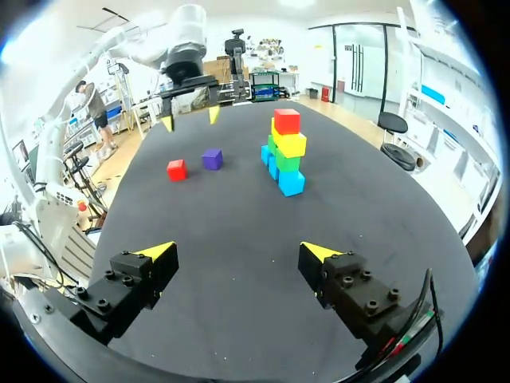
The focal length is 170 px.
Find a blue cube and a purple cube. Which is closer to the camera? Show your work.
Blue cube: at (291, 183), depth: about 24.3 cm
Purple cube: at (213, 157), depth: about 30.6 cm
Compare the depths: 24.3 < 30.6
Closer: blue cube
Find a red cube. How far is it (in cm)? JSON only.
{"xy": [176, 169], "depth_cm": 29.4}
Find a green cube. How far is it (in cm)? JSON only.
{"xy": [285, 163], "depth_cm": 24.0}
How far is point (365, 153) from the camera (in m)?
0.342
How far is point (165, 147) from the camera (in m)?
0.437
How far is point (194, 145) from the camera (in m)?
0.419
